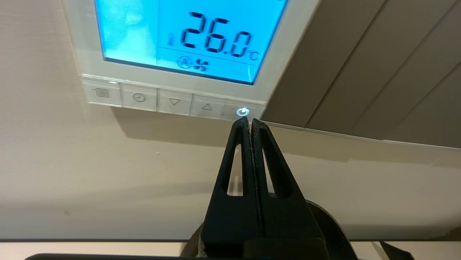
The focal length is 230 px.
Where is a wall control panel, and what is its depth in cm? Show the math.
Position in the image: (277, 64)
Edge pixels: (76, 60), (289, 60)
Size in pixels = 289 - 76 = 213 px
Actual size ≈ 8.8 cm
Depth = focal length · actual size / size in pixels = 230 · 8.8 / 213 = 9.5 cm
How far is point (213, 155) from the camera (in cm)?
17.6
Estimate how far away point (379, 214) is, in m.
0.29
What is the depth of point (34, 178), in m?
0.18
